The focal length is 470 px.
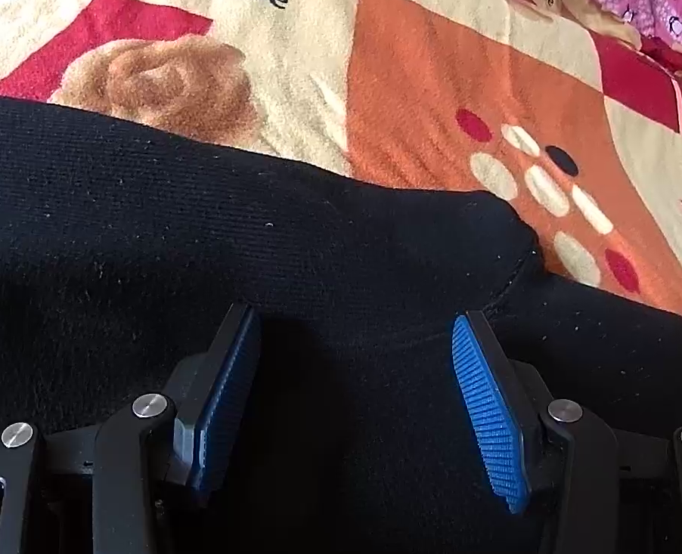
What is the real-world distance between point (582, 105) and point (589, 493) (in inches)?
15.10

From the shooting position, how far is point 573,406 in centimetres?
7.9

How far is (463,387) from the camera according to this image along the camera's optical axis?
11.1cm

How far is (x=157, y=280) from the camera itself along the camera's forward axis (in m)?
0.11

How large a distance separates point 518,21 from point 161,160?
0.36 m

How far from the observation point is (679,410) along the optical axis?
15.0 centimetres

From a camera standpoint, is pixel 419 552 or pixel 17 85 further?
pixel 17 85

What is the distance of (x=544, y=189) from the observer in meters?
0.26

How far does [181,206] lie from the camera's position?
4.94 inches

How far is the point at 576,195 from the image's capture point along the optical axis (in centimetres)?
26.4

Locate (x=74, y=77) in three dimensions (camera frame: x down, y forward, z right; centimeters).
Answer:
(-9.3, 18.6, -13.2)

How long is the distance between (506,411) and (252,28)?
266 mm

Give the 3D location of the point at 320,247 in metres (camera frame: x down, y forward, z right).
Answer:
(-0.009, 0.136, -0.006)

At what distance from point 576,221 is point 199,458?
0.24 m

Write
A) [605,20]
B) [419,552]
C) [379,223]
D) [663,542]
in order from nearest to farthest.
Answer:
[663,542]
[419,552]
[379,223]
[605,20]

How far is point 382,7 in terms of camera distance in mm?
303

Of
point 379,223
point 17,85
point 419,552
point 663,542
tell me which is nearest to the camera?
point 663,542

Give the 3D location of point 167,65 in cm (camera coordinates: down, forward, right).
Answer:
(-10.8, 21.3, -9.2)

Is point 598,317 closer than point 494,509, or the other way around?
point 494,509

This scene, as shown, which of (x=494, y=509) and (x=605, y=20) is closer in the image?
(x=494, y=509)

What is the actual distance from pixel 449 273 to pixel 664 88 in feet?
1.48

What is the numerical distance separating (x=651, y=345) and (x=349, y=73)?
0.22 m

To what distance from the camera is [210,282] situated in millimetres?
120
